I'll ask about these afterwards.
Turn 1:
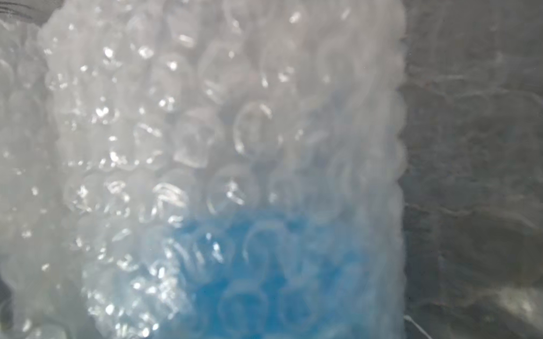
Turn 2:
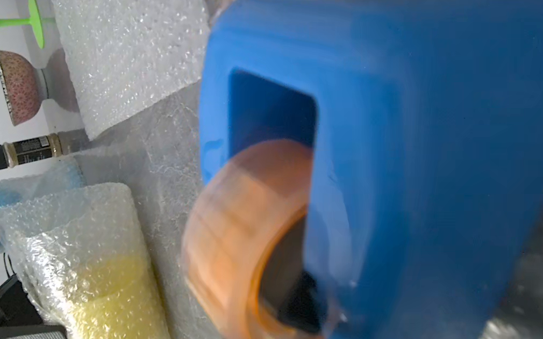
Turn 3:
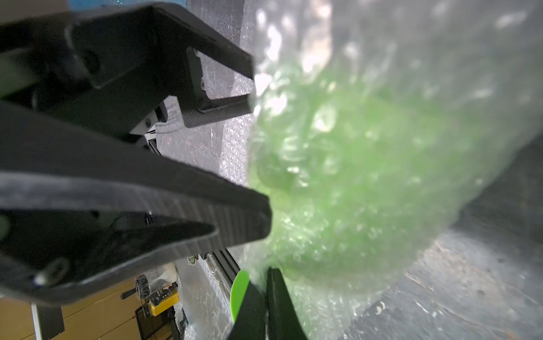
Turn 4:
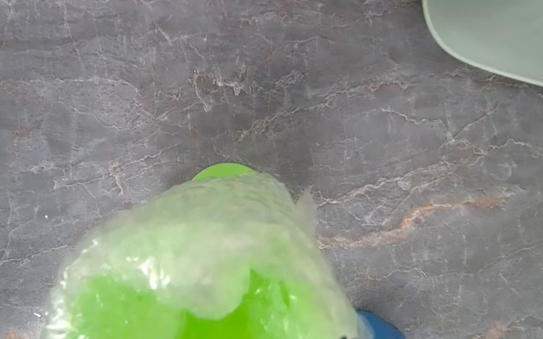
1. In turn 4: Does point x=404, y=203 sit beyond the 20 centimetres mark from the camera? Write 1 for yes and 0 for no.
1
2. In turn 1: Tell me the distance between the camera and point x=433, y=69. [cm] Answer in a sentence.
I'd estimate 9.7 centimetres.
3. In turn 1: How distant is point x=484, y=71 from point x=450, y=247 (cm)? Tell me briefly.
Best guess: 4.5 centimetres.
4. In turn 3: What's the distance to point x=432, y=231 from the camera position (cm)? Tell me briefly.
10.3 centimetres, roughly.
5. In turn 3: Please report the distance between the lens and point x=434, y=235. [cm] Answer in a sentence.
Its depth is about 10.4 centimetres.
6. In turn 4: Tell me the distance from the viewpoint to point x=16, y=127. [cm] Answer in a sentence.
It's 25.4 centimetres away.
